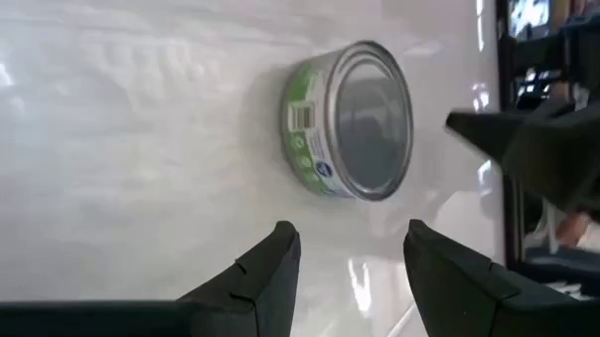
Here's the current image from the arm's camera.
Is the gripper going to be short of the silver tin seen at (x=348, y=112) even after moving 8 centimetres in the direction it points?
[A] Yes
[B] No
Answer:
[B] No
